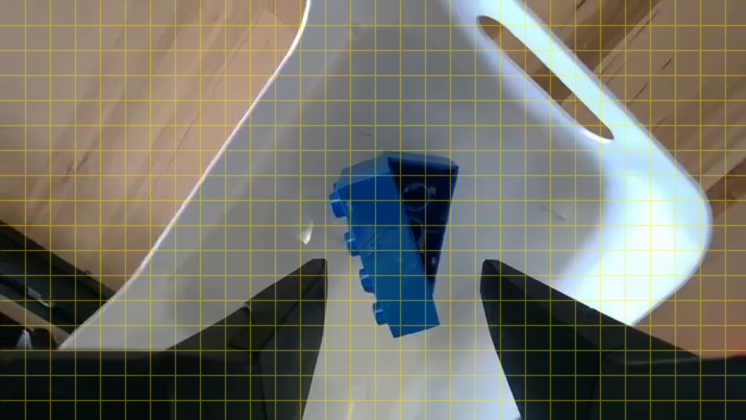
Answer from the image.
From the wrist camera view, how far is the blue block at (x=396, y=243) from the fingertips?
2.9 cm

